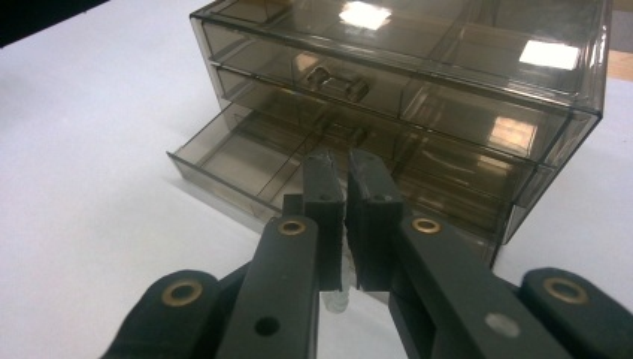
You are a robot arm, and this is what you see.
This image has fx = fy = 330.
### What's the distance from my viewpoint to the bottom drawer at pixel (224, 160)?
about 26.9 cm

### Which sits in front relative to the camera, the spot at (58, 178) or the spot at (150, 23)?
the spot at (58, 178)

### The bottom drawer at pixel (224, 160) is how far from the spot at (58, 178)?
about 14.1 cm

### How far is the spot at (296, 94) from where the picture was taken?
about 21.3 cm

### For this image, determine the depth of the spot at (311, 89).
about 20.1 cm

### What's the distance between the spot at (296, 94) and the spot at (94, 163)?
about 19.5 cm

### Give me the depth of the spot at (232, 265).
about 20.9 cm

